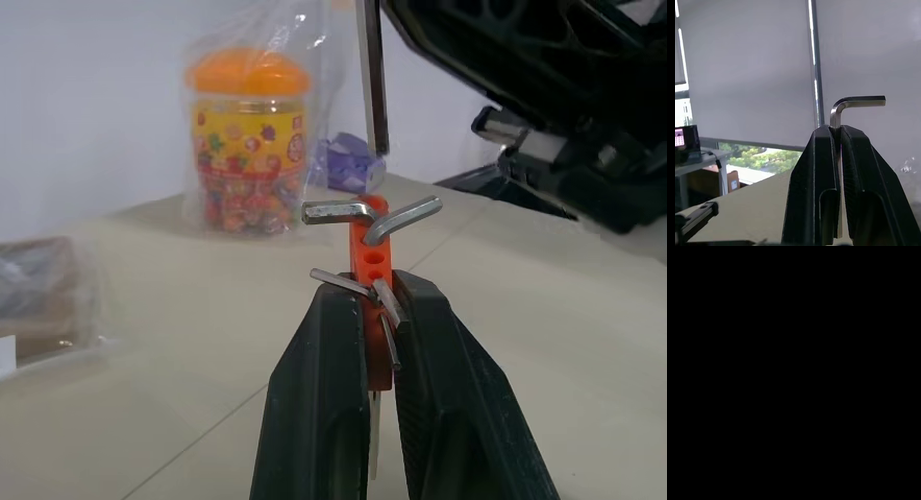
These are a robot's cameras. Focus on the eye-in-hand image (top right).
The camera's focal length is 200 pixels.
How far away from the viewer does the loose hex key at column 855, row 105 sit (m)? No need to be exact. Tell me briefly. Estimated at 0.10 m.
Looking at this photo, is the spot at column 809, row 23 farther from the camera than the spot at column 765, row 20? nope
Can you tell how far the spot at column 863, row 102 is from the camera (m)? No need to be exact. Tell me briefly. It's roughly 0.10 m from the lens.
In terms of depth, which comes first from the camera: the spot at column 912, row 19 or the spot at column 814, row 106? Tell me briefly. The spot at column 912, row 19 sits closer.
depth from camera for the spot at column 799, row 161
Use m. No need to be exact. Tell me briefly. I'd estimate 0.07 m.
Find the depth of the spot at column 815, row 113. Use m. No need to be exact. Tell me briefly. Depth: 0.87 m.
